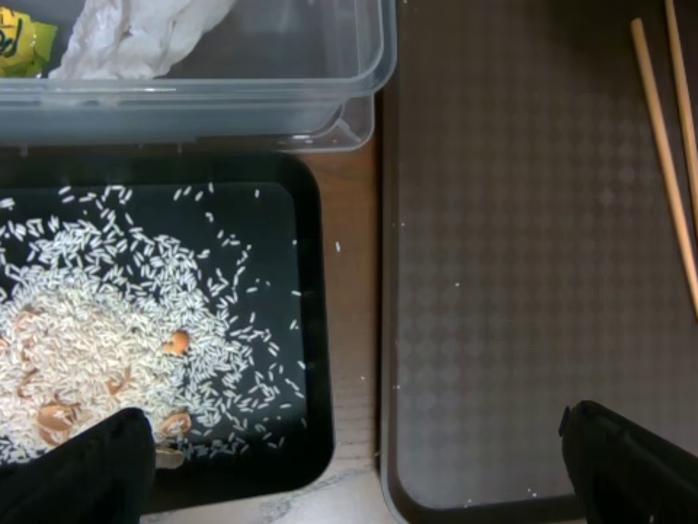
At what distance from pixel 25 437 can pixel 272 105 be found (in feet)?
0.746

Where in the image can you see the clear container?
[249,58]

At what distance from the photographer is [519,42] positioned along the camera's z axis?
334 mm

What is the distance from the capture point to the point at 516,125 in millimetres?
332

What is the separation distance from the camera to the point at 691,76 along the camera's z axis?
364 millimetres

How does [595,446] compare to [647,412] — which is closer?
[595,446]

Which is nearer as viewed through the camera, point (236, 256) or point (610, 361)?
point (236, 256)

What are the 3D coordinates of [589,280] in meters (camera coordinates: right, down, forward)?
(0.176, 0.013, 0.342)

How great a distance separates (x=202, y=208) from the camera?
0.939 ft

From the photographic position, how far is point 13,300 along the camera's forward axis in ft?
0.863

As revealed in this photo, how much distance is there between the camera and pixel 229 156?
0.931ft

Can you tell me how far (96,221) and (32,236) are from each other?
3.4 centimetres

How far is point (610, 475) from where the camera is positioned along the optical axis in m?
0.073

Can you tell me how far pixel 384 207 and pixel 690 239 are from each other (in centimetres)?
24.8

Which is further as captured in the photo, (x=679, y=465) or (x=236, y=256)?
(x=236, y=256)

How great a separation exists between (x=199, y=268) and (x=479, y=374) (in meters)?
0.197

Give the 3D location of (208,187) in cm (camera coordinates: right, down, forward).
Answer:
(-8.5, -4.5, 28.7)

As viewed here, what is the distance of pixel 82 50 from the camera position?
236 mm
